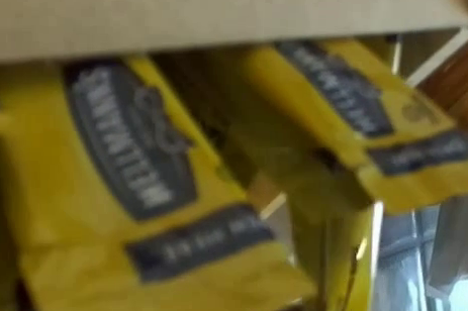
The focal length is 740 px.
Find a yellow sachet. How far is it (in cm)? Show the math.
Pixel: (157, 269)
Endpoints: (17, 239), (219, 160)
Span in the image = sqrt((219 - 17)^2 + (239 - 160)^2) = 217 px
Actual span: about 2.6 cm
Depth = focal length * actual span / span in the image = 740 * 2.6 / 217 = 8.9 cm
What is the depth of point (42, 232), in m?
0.08
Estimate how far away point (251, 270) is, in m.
0.08
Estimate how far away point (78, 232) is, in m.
0.08
